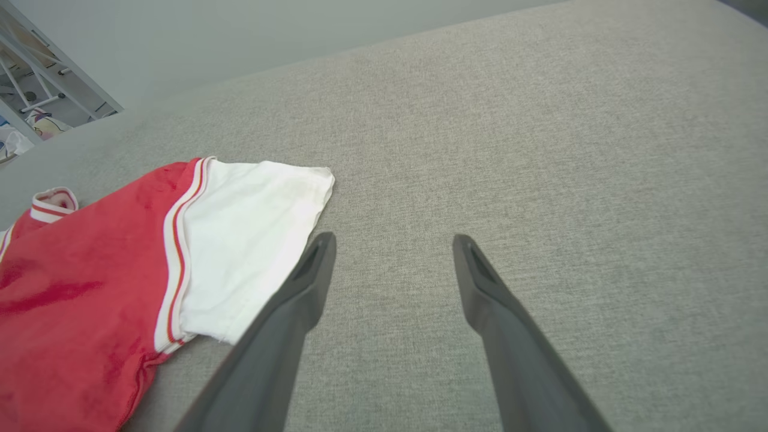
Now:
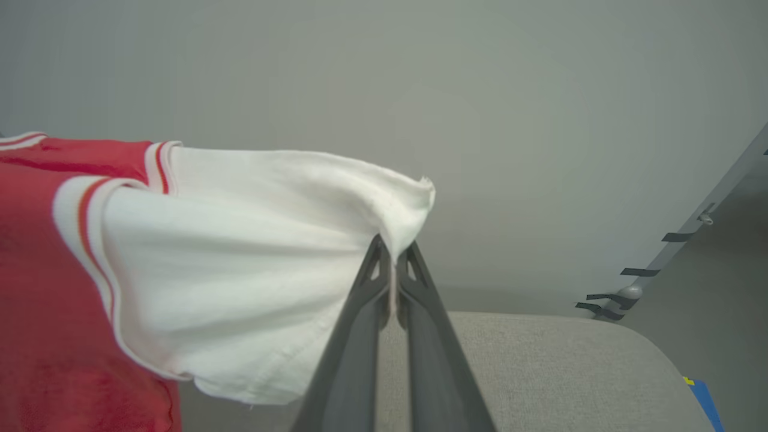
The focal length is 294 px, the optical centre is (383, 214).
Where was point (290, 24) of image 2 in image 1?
out of view
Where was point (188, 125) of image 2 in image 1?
out of view
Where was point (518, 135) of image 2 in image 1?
out of view
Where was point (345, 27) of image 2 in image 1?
out of view
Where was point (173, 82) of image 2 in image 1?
out of view
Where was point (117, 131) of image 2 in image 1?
out of view
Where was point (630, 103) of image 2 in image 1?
out of view
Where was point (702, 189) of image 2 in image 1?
out of view
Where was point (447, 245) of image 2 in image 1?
out of view
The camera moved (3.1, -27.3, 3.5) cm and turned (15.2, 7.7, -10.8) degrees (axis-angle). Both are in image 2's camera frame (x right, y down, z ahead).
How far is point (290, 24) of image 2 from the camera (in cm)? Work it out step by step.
In image 1: out of view, so can't triangulate
Depth by eye ≈ 31.9 cm
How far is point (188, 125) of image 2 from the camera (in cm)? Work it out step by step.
In image 1: out of view, so can't triangulate
Depth by eye ≈ 41.2 cm
